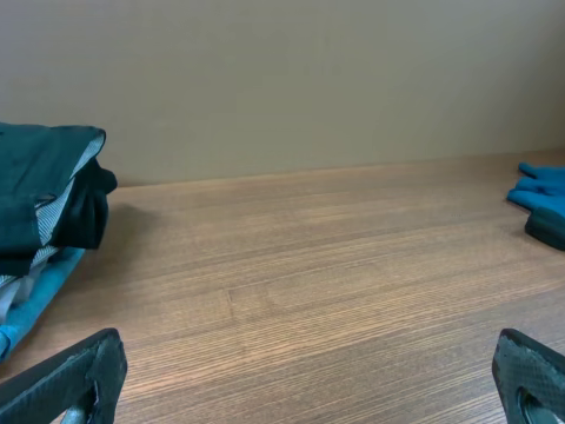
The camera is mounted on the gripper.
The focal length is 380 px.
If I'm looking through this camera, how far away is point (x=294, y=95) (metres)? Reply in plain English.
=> Relative to the camera, point (x=294, y=95) sits at a depth of 0.595 m.
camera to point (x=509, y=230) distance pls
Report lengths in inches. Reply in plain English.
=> From the viewpoint of this photo, point (x=509, y=230) is 19.9 in away.
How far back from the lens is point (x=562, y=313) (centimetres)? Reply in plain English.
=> Point (x=562, y=313) sits 36.1 cm from the camera.
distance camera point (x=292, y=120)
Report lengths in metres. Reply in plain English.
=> Relative to the camera, point (x=292, y=120) sits at a depth of 0.616 m.
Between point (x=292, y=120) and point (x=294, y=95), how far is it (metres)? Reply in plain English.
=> The straight-line distance between point (x=294, y=95) and point (x=292, y=120) is 0.040 m.
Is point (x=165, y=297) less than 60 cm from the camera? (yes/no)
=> yes
